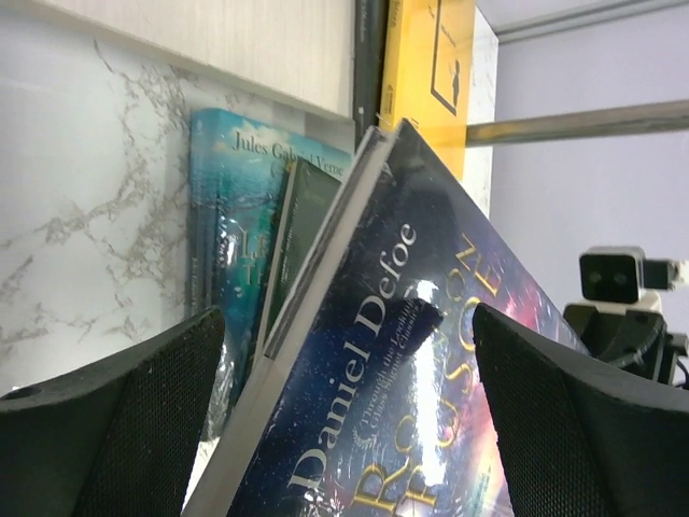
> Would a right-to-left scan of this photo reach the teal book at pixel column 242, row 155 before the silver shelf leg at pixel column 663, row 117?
no
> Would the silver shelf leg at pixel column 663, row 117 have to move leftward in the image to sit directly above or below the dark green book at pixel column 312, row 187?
yes
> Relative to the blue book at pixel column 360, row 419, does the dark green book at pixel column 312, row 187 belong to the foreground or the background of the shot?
the background
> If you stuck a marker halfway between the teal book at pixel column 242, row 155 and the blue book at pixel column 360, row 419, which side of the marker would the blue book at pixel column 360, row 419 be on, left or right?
right
